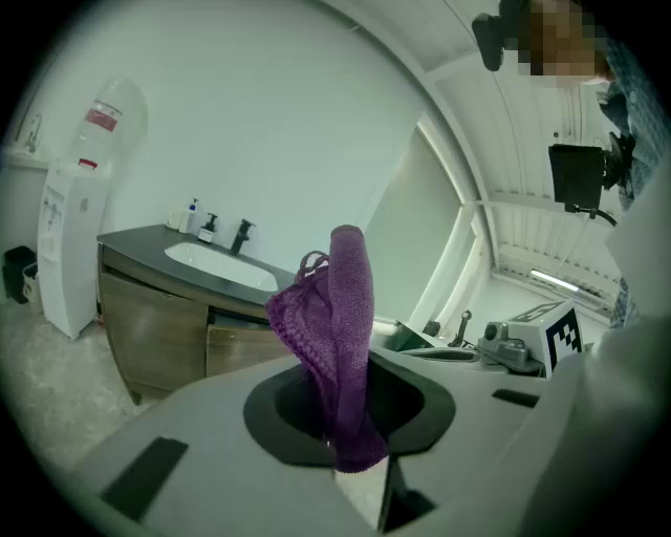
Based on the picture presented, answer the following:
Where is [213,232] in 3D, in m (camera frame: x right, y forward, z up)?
(-0.639, 0.669, 0.192)

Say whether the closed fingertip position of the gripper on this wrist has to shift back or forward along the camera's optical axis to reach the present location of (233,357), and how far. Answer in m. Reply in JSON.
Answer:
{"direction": "forward", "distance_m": 0.335}

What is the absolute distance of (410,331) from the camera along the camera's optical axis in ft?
4.574

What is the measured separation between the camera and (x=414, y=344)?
1317mm

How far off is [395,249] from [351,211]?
75.1 cm

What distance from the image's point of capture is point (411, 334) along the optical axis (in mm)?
1379

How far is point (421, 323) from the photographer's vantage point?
2224mm

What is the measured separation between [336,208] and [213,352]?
3.201ft

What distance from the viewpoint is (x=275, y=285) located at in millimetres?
634

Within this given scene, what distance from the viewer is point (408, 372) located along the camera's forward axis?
68 mm

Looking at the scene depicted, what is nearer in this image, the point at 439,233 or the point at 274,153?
the point at 274,153

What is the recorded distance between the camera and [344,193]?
985mm

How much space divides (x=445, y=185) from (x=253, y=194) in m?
2.234

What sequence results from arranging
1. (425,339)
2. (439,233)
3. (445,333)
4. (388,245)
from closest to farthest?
1. (425,339)
2. (388,245)
3. (439,233)
4. (445,333)

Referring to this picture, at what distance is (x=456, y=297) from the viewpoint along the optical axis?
2.783 meters

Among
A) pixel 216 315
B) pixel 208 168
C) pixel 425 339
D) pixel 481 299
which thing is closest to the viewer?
pixel 216 315

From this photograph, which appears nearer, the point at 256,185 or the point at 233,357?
the point at 233,357

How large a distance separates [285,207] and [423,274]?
75.26 inches

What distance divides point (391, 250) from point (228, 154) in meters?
1.502

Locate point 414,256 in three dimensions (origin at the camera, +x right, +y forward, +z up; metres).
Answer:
(0.899, 1.791, 0.163)

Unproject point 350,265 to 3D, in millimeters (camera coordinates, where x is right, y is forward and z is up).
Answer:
(7, 95, 3)

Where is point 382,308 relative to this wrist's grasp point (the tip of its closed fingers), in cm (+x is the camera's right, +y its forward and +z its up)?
(49.2, 168.7, -40.4)

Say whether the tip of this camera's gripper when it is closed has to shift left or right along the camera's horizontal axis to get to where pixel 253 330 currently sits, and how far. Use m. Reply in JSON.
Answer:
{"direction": "left", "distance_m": 0.289}

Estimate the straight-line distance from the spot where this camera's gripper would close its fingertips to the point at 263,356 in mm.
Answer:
564

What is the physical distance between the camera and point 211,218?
654 millimetres

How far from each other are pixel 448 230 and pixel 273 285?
2.461 meters
